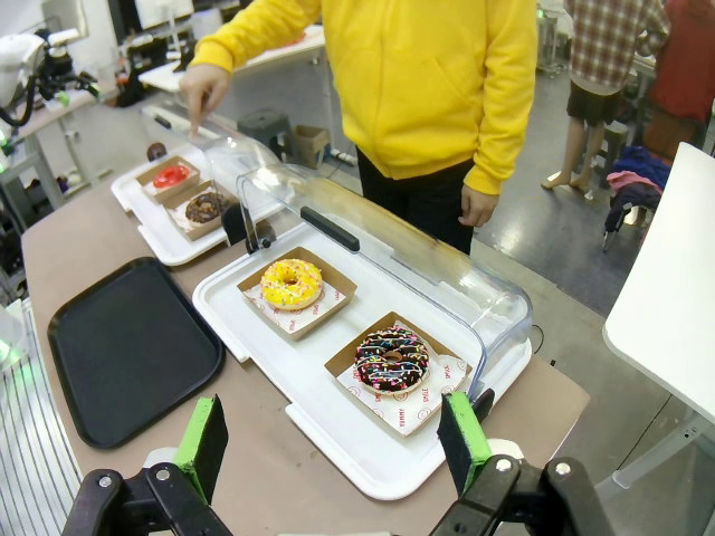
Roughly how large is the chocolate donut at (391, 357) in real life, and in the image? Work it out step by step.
Real span ≈ 9.0 cm
Edge pixels: (358, 371), (426, 350)
Span in the image = sqrt((426 - 358)^2 + (371 - 350)^2) = 71 px
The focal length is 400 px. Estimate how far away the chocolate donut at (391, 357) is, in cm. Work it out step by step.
Distance from the camera = focal length * real span / span in the image = 400 * 9.0 / 71 = 50.7 cm
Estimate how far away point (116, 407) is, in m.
0.494
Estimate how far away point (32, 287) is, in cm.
68.4
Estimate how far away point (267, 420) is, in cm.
48.3
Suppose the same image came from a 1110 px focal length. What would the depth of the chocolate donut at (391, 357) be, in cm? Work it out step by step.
Distance from the camera = focal length * real span / span in the image = 1110 * 9.0 / 71 = 140.7 cm
